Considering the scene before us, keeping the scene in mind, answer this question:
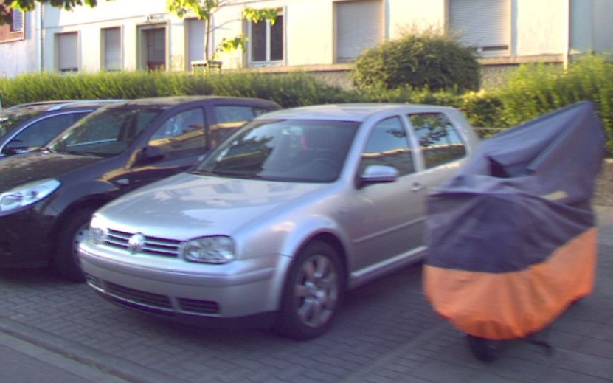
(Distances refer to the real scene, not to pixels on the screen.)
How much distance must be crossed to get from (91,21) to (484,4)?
15.3 metres

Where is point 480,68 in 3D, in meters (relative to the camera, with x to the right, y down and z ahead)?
(3.63, -2.50, 15.45)

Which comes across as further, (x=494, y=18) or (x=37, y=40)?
(x=37, y=40)

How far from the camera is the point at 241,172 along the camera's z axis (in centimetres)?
566

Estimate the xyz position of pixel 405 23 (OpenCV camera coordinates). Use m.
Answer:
(2.52, -4.15, 18.60)

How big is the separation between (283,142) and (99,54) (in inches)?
845

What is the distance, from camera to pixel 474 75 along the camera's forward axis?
50.2 feet

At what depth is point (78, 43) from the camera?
88.8 feet

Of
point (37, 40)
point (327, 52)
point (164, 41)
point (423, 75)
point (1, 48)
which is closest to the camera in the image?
point (423, 75)

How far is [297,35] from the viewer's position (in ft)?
68.0

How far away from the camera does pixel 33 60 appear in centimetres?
2896

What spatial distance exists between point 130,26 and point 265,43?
5013mm

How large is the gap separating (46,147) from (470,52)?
10463mm

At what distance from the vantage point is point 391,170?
5153 mm

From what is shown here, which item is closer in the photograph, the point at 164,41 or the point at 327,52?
the point at 327,52

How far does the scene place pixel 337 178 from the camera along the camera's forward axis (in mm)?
5015

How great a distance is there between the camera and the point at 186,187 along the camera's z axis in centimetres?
531

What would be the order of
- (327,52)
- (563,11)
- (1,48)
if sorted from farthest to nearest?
(1,48) → (327,52) → (563,11)

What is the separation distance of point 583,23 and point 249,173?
502 inches

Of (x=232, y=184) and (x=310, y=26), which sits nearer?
(x=232, y=184)

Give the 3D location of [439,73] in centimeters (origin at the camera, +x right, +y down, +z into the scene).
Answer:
(265, -231, 1478)

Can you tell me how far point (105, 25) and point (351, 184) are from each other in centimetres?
2302

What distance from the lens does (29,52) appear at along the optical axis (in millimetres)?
29209
